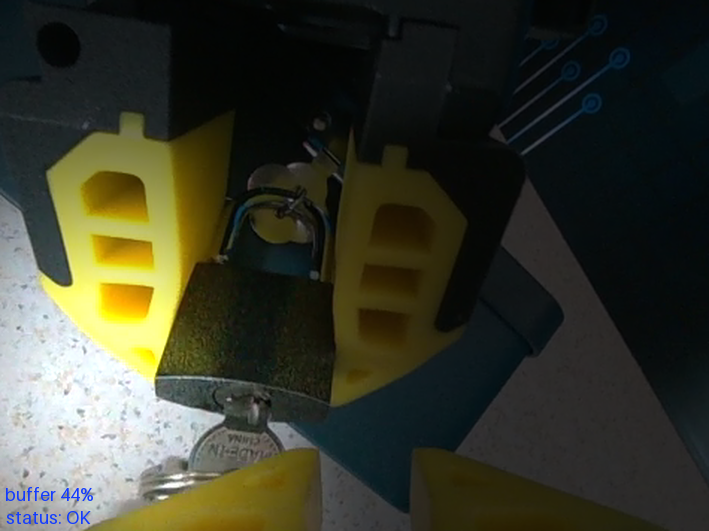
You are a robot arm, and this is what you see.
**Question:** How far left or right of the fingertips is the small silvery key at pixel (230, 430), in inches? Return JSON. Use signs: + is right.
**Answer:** {"right_in": -1}

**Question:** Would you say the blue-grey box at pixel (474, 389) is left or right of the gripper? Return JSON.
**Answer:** {"answer": "right"}

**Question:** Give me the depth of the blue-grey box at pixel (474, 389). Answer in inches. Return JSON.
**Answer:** {"answer_in": 6}

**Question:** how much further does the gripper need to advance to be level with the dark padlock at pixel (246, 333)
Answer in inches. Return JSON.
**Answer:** {"answer_in": 1}

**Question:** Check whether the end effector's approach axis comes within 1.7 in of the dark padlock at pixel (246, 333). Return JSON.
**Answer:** {"answer": true}

